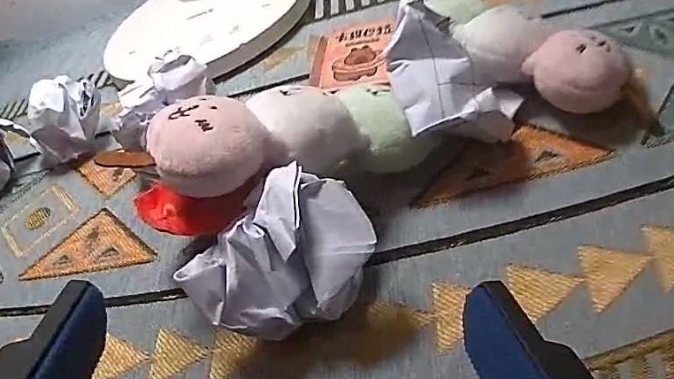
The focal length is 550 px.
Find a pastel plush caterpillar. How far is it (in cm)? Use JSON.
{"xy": [362, 117], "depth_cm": 20.0}
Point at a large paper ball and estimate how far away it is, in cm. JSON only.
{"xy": [287, 254], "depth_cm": 15.5}
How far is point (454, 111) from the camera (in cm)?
18.5
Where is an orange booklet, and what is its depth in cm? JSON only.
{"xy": [357, 50], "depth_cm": 25.8}
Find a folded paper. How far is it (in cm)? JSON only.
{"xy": [437, 73], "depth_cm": 18.9}
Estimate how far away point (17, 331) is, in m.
0.225
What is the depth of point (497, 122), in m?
0.189
